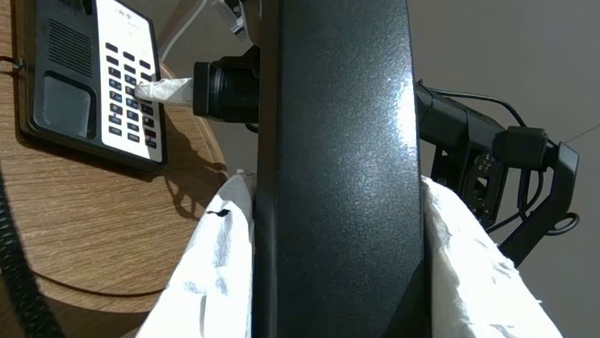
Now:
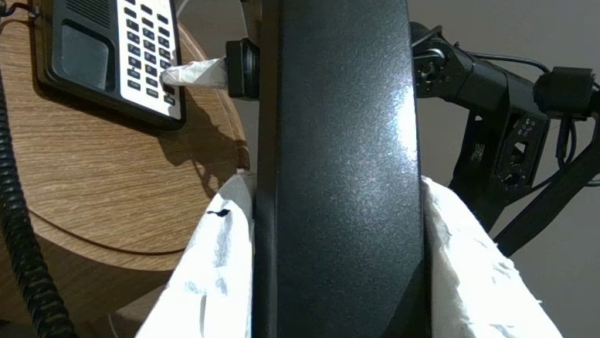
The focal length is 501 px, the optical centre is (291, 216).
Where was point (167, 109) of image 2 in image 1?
[148, 152]
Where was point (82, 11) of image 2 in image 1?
[64, 61]
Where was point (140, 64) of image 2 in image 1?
[122, 110]
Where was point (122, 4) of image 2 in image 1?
[104, 52]
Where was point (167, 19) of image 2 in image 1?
[149, 65]
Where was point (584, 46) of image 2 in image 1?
[558, 79]
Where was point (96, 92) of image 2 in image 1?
[77, 140]
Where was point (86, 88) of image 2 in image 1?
[67, 136]
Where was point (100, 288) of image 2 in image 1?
[78, 331]
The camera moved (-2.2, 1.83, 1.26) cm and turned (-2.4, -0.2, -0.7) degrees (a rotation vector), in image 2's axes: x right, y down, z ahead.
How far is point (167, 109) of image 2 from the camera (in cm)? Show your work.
Match in image 1: (148, 152)
Lens distortion: small
Corrected for the turn = (148, 152) rotated by (2.4, 0.2, 0.7) degrees = (150, 129)
Shift in y = 129 - 109 = 20 px
Pixels from centre = 129 - 216 = -87 px
Depth = (focal length * move down - pixels from centre * move ahead) / shift = (501 * 1.83 - (-87) * 1.26) / 20 = (916.83 - (-109.62)) / 20 = 1026.45 / 20 = 51.3 cm
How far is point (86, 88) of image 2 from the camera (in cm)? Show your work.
Match in image 1: (67, 136)
Lens distortion: small
Corrected for the turn = (67, 136) rotated by (2.4, 0.2, 0.7) degrees = (69, 112)
Shift in y = 112 - 88 = 24 px
Pixels from centre = 112 - 216 = -104 px
Depth = (focal length * move down - pixels from centre * move ahead) / shift = (501 * 1.83 - (-104) * 1.26) / 24 = (916.83 - (-131.04)) / 24 = 1047.87 / 24 = 43.7 cm
